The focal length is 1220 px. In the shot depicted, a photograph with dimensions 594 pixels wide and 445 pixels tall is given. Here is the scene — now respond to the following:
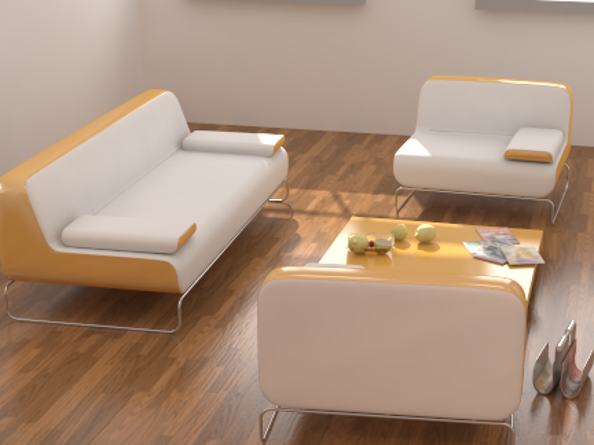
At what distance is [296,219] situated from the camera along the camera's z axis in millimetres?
6871

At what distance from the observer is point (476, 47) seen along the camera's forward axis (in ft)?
27.5

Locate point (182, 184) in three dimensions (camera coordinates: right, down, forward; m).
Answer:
(-0.58, -0.19, 6.24)

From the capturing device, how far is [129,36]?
28.9 ft

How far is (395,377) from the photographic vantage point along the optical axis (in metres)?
4.16

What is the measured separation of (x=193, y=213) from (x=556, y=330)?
1774 mm

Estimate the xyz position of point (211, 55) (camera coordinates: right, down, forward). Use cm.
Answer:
(-62, -121, 890)

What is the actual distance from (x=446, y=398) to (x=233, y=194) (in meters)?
2.27

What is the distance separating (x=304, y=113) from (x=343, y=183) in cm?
143

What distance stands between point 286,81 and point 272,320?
4.84m

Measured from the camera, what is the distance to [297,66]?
876cm

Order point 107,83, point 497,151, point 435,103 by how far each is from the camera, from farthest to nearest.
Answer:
point 107,83 → point 435,103 → point 497,151

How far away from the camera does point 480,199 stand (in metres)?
7.20

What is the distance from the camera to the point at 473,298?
402 centimetres

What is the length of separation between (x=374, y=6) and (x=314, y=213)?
7.04 ft

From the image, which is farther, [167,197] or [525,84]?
[525,84]

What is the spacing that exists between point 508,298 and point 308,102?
4.98m

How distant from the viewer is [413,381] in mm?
4153

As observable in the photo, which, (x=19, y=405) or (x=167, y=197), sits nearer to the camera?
(x=19, y=405)

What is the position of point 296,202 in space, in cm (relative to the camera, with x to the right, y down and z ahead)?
(0, -12, 717)

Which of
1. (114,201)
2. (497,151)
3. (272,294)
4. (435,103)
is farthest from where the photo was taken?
(435,103)

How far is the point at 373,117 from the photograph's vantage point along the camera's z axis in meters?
8.73

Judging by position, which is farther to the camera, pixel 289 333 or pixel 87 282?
pixel 87 282
